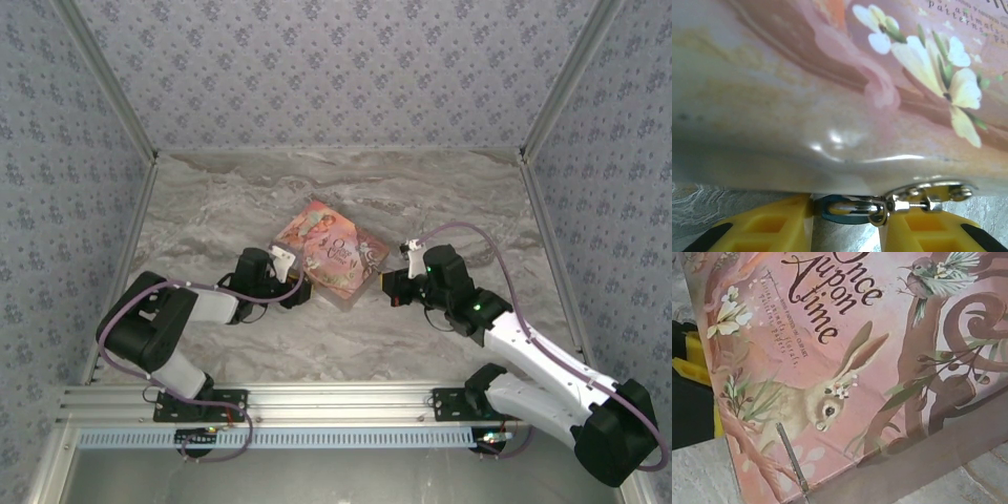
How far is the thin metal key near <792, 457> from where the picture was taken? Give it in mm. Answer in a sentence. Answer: The depth is 186 mm.
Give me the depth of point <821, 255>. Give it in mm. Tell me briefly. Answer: Around 229 mm.
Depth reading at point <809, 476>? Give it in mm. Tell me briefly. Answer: 179 mm.
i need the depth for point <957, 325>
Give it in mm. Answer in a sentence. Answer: It's roughly 176 mm from the lens.
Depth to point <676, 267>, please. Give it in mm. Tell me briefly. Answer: Maybe 456 mm.
